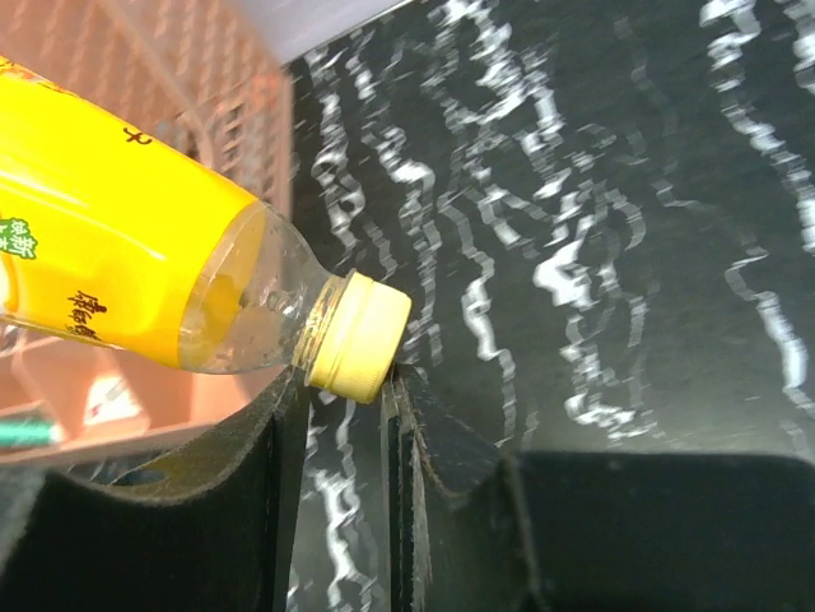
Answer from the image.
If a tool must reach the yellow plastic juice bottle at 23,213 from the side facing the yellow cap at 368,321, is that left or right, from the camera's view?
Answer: Right
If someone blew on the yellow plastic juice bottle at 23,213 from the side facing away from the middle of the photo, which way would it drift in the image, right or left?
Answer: Right
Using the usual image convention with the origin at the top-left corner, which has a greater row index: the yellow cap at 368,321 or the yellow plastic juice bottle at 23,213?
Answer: The yellow cap
